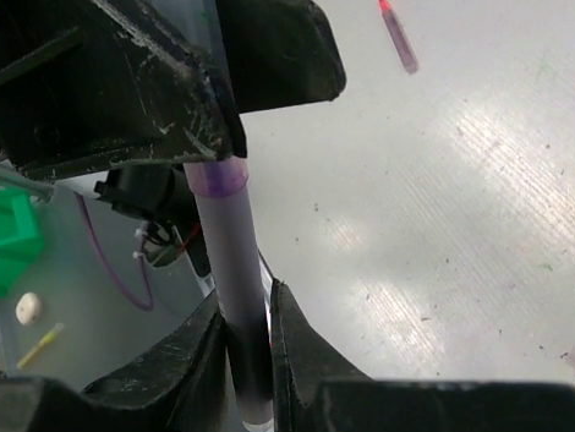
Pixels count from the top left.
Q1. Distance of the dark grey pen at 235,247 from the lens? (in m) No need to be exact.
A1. 0.10 m.

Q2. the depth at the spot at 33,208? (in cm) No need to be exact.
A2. 81 cm from the camera.

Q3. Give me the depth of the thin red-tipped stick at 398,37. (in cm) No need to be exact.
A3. Its depth is about 52 cm.

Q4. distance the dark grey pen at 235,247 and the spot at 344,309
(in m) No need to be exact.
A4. Estimated: 0.39 m.

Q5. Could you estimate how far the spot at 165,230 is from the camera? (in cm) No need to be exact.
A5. Depth: 61 cm.

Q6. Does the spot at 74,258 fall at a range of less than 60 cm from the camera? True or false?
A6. false

